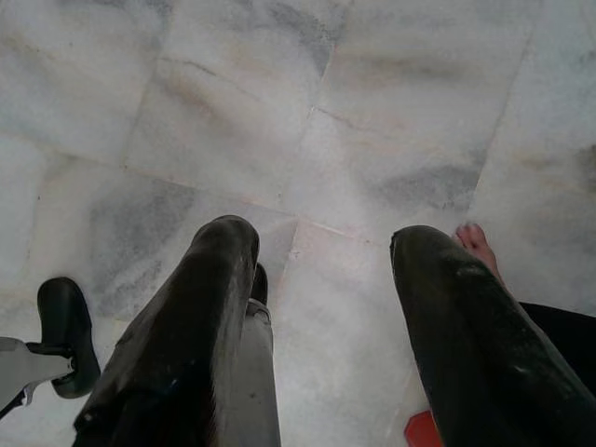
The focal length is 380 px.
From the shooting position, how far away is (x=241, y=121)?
672 mm

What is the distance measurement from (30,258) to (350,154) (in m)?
0.588

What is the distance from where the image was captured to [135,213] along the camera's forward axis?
0.657 meters

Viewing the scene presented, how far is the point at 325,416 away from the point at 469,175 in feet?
1.689

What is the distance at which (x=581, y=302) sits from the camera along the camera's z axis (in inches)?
27.83

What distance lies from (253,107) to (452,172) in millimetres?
384

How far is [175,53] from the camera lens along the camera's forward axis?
66.9 cm

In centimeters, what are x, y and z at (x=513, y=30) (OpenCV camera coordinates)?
(41.9, -36.3, 71.1)

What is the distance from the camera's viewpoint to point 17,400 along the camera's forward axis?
0.482 metres

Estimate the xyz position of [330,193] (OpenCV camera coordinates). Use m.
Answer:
(0.063, -0.048, 0.678)

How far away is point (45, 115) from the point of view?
0.655m

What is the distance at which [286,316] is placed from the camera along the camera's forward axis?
0.671 m

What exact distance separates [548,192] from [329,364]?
52.6 centimetres

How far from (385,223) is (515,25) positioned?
1.508ft

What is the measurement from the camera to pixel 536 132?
0.708 metres

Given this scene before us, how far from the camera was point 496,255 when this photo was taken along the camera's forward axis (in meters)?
0.697

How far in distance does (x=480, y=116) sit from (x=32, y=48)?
32.16 inches

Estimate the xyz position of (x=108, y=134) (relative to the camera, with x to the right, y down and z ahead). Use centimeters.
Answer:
(-32.8, -15.0, 65.9)
